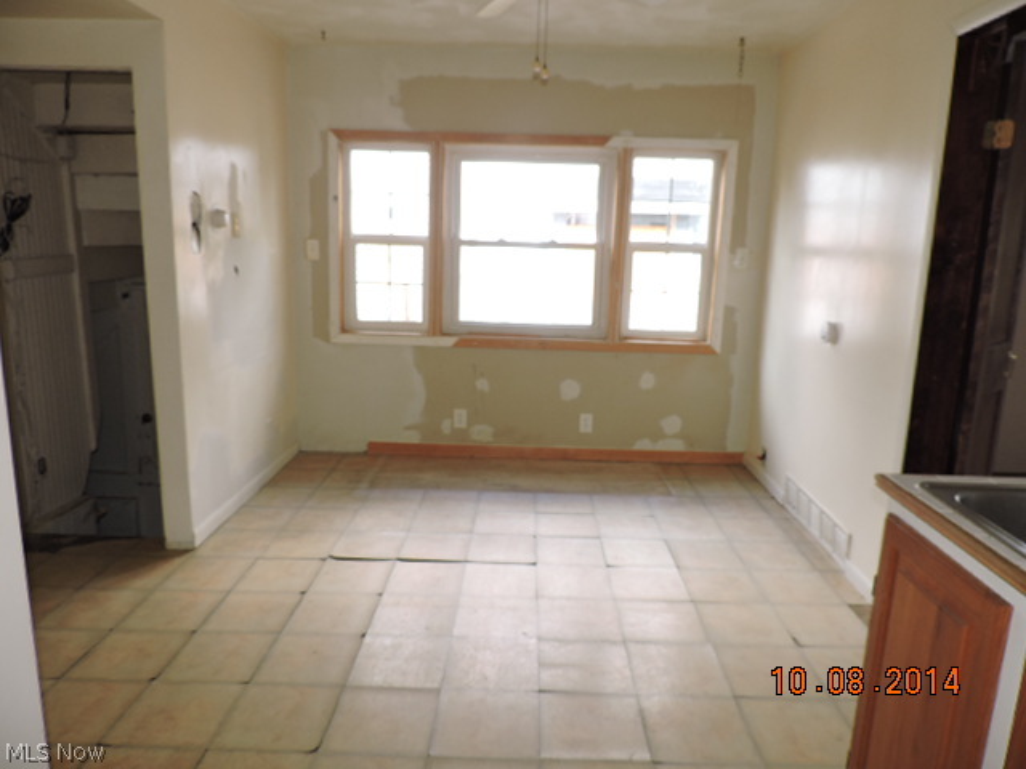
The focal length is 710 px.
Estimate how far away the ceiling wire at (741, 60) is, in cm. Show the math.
Opposite edges: (742, 36), (741, 78)
Actual size ≈ 22.9 cm
Size in the image = √((742 − 741)² + (78 − 36)²) = 42 px
Depth = focal length × actual size / size in the image = 710 × 22.9 / 42 = 387.1 cm
